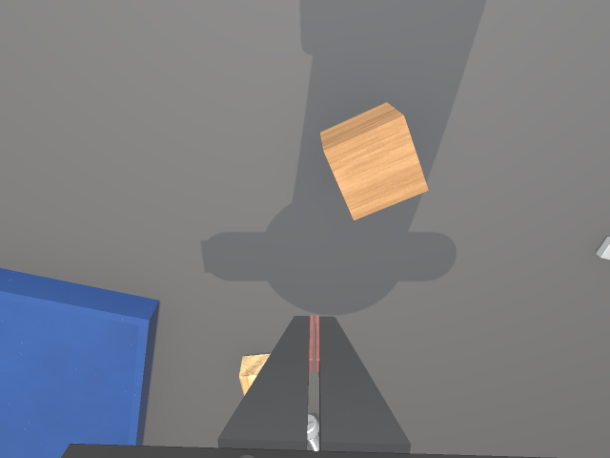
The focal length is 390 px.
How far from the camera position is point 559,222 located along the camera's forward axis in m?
0.217

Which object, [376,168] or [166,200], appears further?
[166,200]

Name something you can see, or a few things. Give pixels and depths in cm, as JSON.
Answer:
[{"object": "cube", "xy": [374, 160], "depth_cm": 16.4}, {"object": "bolt", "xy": [313, 432], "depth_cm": 27.5}]

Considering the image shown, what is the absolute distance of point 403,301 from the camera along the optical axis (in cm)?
24.1

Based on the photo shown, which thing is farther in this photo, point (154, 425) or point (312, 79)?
point (154, 425)

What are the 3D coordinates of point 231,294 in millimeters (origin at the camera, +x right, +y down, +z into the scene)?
(-46, 40, 238)

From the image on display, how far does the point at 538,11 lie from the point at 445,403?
25.0 cm

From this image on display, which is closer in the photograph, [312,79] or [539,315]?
[312,79]

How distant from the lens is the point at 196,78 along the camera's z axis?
0.182 m

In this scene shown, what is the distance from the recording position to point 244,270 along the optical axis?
23.0 centimetres

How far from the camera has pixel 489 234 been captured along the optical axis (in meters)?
0.220

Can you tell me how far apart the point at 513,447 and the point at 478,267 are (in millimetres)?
178

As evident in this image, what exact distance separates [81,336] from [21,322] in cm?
3.7

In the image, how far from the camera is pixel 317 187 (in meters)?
0.207

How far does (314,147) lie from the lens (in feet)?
0.647

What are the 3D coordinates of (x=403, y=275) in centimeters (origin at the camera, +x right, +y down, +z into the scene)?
(5.9, 2.8, 23.2)

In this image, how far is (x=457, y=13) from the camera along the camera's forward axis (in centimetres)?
17.1

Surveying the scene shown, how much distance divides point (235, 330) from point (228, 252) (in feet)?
0.192
